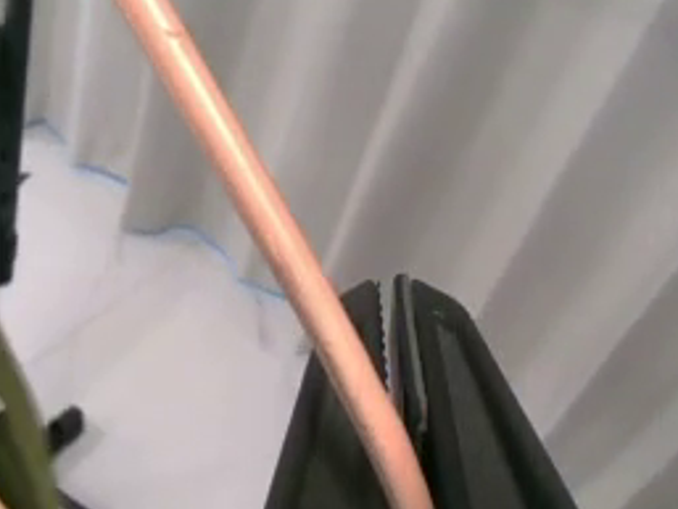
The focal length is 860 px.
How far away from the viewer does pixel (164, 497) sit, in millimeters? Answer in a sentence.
In this image, the depth of pixel (164, 497) is roughly 1263 mm.
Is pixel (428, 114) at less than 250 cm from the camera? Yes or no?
Yes.
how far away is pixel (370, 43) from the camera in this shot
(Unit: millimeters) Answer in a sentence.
Along the camera's viewing axis, pixel (370, 43) is 1289 mm out.
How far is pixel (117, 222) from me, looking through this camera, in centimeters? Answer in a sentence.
From where the picture was taken, pixel (117, 222) is about 165.3 cm away.
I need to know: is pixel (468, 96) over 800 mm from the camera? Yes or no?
Yes.
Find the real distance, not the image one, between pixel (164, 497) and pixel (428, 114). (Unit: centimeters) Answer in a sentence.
Pixel (164, 497) and pixel (428, 114) sit about 69.0 cm from each other.
